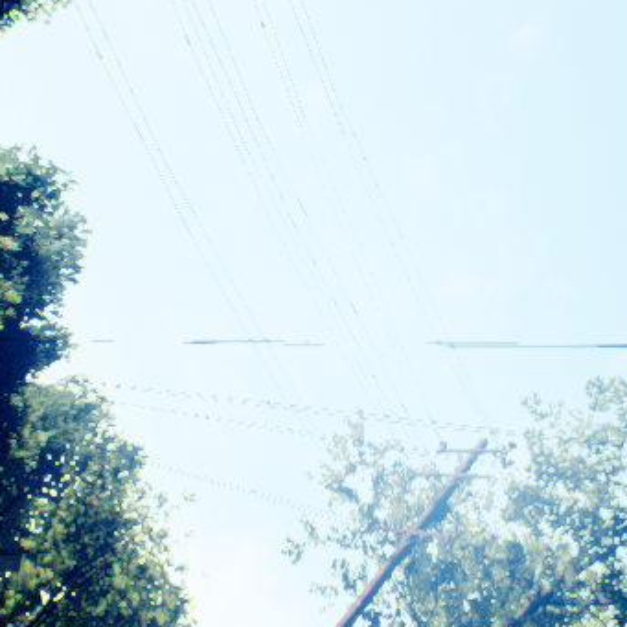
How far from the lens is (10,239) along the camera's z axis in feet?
167

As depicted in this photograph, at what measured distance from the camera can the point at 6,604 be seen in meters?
78.0

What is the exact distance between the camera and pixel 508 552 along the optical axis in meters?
15.6

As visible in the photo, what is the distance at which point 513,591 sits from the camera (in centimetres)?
1565

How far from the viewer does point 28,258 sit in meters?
74.1

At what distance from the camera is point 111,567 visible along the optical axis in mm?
60206

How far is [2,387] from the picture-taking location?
2617 inches

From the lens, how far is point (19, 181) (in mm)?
80304

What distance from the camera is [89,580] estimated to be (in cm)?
6052
